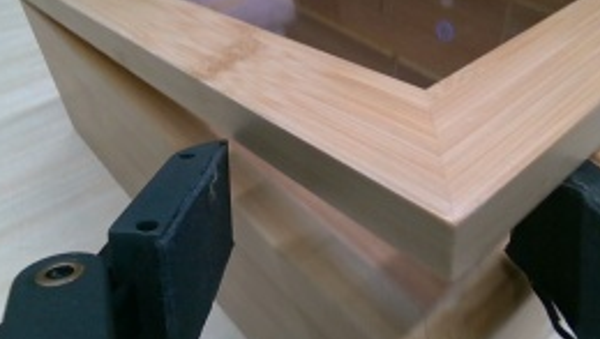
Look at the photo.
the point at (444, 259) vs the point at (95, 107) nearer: The point at (444, 259)
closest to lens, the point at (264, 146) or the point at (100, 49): The point at (264, 146)
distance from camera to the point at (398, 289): 0.103 m
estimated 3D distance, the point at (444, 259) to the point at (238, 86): 0.050 m
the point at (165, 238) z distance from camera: 0.070 m
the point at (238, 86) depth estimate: 0.095 m
